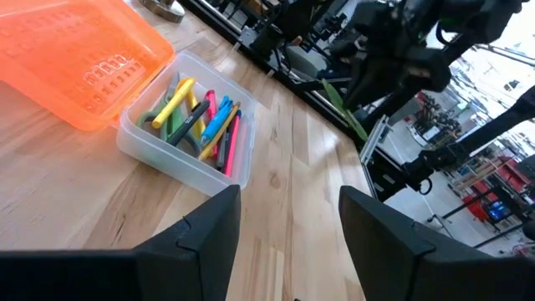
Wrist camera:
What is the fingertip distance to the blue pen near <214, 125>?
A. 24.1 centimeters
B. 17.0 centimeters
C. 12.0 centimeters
A

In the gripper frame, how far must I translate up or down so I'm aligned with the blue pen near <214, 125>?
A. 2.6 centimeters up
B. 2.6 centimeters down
B

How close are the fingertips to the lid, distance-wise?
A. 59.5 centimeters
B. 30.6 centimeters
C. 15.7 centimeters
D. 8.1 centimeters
B

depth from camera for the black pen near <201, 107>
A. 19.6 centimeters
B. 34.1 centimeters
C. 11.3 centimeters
B

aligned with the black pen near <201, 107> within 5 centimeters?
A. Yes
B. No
B

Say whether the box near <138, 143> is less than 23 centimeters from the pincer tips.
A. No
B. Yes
B

